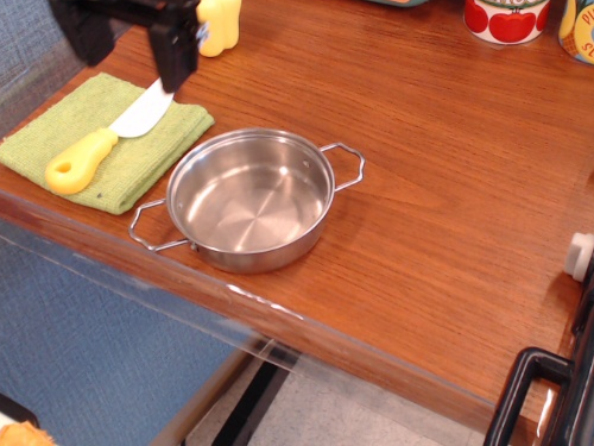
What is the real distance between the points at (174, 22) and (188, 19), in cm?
0.7
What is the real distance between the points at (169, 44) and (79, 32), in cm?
6.7
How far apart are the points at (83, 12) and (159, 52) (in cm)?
5.9
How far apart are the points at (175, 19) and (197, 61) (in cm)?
4.4
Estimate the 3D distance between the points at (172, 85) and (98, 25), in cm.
6.3
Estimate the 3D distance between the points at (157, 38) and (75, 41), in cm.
6.5
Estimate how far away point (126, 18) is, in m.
0.392
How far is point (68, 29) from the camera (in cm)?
40.5
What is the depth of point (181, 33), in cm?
38.1
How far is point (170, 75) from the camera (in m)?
0.397
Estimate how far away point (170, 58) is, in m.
0.385
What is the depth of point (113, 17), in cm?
39.6
